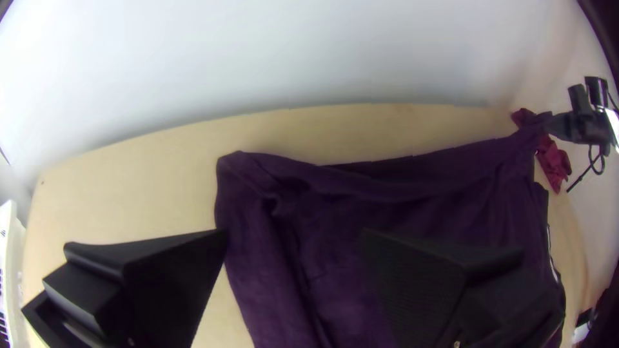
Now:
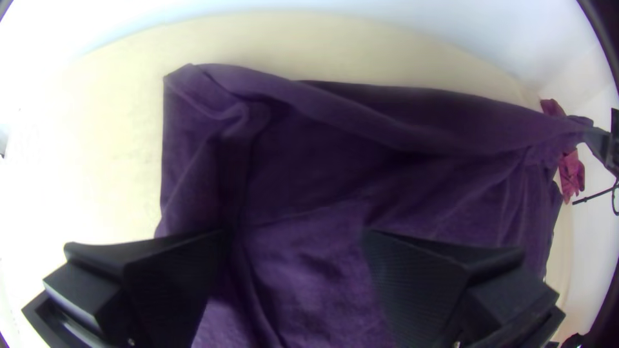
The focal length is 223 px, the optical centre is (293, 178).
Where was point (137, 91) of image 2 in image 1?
[177, 186]
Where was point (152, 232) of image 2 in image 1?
[215, 300]
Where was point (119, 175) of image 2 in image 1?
hidden
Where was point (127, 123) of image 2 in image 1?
[175, 214]
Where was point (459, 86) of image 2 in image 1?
[432, 140]
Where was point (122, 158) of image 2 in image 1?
hidden
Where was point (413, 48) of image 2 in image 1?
[389, 119]
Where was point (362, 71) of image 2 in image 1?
[354, 154]
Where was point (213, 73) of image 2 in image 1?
[249, 173]
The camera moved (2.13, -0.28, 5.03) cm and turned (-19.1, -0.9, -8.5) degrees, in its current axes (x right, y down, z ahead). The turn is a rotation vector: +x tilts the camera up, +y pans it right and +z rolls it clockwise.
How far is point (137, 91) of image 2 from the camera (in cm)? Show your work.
Match in image 1: (177, 186)
Lens distortion: too large to triangulate
Depth by eye ~ 13.7 cm
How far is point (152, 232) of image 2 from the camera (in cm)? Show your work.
Match in image 1: (215, 300)
Lens distortion: too large to triangulate
Depth by eye ~ 11.5 cm
